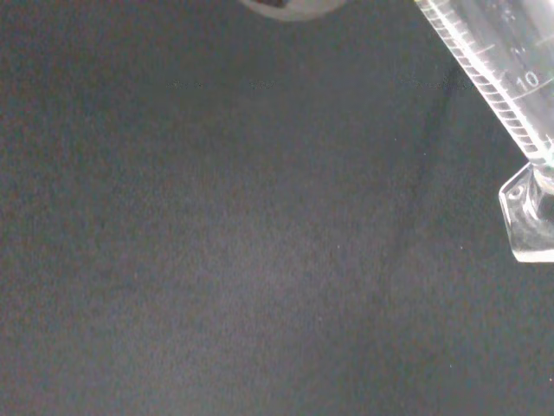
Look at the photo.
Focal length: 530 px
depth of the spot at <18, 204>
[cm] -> Around 26.1cm.
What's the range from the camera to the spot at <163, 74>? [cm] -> Around 25.8cm.
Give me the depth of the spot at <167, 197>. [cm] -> Around 27.3cm.
